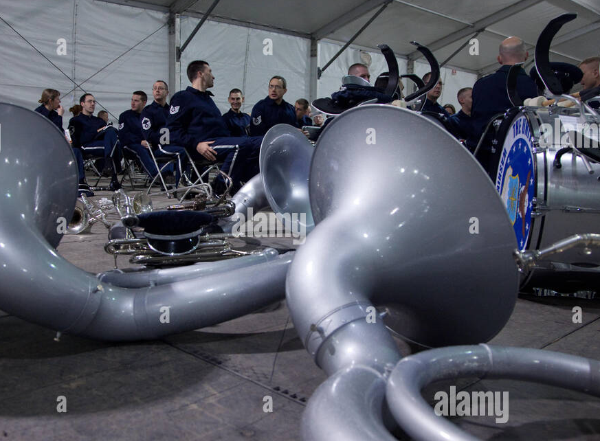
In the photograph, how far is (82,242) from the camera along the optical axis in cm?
384

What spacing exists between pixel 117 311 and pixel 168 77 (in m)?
8.76

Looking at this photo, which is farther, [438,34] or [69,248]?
[438,34]

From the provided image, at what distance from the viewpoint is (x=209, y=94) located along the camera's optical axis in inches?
205

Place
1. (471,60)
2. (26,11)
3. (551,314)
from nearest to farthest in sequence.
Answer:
1. (551,314)
2. (26,11)
3. (471,60)

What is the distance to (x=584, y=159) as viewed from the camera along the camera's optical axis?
8.08 feet

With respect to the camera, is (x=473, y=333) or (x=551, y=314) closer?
(x=473, y=333)

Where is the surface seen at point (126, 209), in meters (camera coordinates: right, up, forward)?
(-1.35, 0.09, 4.04)

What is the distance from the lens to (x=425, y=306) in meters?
1.57

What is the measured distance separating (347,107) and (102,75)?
6.88 m

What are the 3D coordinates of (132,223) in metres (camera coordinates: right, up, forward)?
(-0.84, -0.02, 2.63)

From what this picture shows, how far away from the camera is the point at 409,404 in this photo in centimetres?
101

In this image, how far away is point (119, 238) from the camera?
306cm

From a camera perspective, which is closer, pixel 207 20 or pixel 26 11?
pixel 26 11

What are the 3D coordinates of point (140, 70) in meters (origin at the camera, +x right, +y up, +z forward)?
(-2.82, 2.63, 9.38)

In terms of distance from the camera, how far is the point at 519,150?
9.25 feet

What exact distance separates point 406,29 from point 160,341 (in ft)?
37.6

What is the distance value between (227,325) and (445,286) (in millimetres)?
959

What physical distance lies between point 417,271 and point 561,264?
4.41ft

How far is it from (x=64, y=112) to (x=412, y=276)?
874 centimetres

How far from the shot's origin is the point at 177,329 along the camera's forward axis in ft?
5.85

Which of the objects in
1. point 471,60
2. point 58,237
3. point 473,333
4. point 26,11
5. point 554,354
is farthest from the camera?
point 471,60

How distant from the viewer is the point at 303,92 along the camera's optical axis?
39.0 feet
